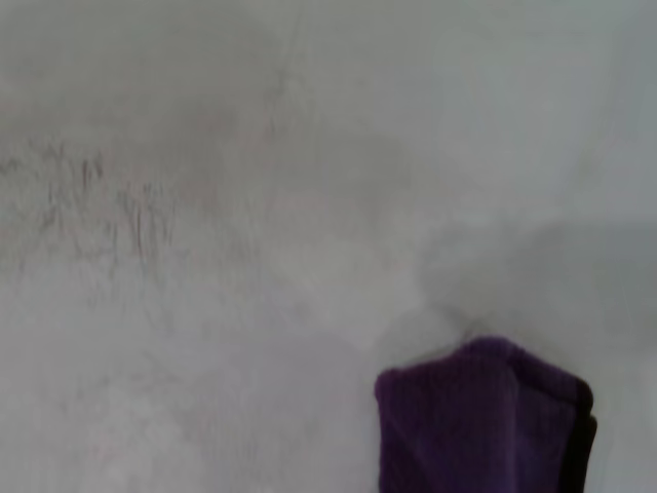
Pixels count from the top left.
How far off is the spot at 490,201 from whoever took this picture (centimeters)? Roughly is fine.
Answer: About 28 centimeters.
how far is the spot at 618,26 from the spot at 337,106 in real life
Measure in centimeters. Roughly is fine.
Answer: Just about 15 centimeters.
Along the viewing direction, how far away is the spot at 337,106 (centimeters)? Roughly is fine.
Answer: 27 centimeters or so.
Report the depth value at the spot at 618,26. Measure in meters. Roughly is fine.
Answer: Estimated at 0.30 meters.
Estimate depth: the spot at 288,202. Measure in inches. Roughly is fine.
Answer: 10 inches or so.
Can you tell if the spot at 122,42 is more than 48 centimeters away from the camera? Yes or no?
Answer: No
